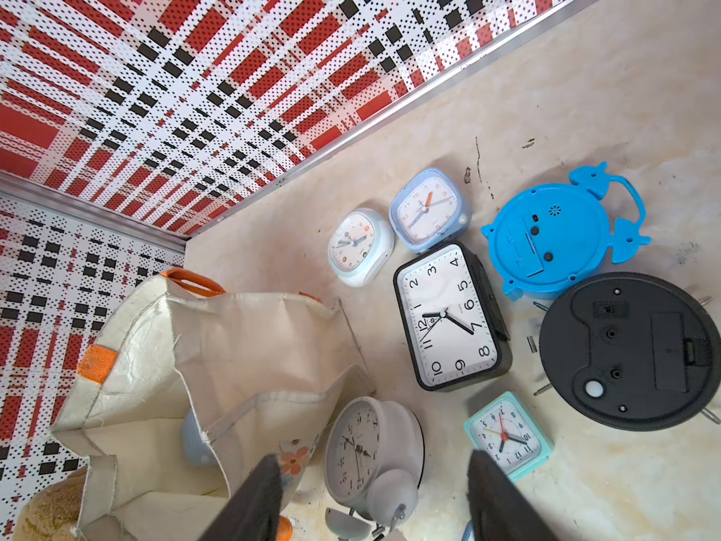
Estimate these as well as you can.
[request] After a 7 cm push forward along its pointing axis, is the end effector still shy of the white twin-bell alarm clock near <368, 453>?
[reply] Yes.
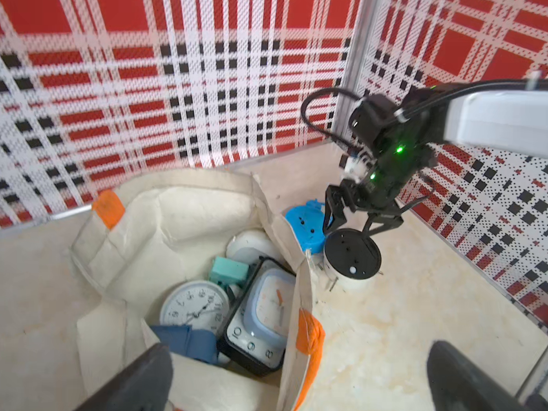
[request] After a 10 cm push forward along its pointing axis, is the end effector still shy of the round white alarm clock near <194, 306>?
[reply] Yes.
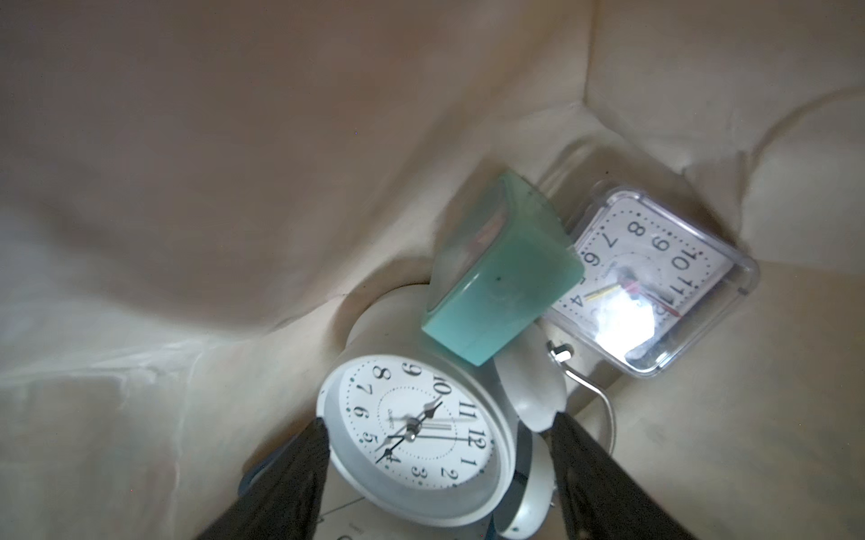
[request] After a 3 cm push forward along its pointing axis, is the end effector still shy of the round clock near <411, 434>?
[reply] Yes.
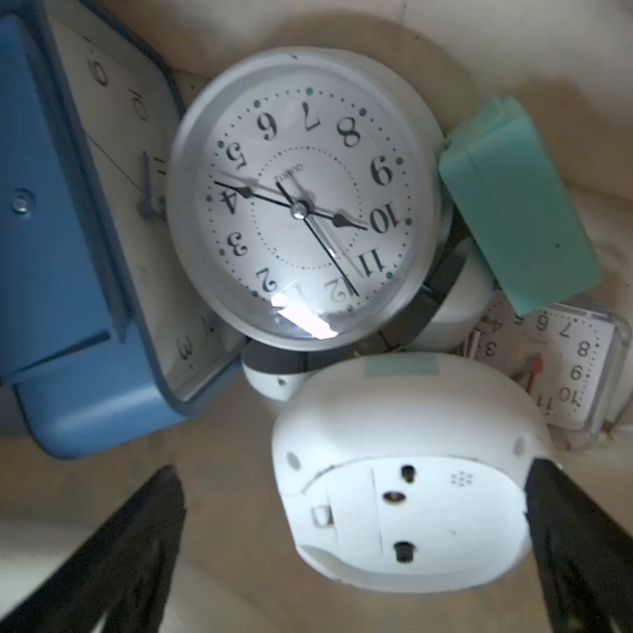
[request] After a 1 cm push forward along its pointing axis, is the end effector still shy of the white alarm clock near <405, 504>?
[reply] Yes.
